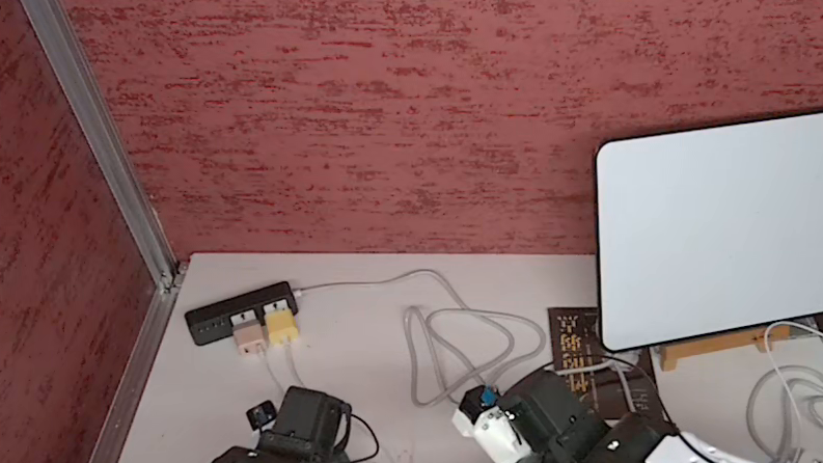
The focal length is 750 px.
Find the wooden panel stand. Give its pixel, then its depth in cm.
(759, 338), 107.7 cm
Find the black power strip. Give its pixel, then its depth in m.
(212, 322), 1.118 m
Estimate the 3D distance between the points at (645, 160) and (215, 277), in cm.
71.0
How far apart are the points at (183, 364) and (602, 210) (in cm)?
64.9
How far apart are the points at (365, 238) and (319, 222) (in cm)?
7.8
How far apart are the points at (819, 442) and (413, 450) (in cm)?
55.1
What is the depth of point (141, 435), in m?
1.039
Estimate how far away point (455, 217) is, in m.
1.192
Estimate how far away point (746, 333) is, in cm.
108.2
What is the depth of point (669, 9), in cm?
92.7
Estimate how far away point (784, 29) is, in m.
0.955
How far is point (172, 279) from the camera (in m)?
1.246
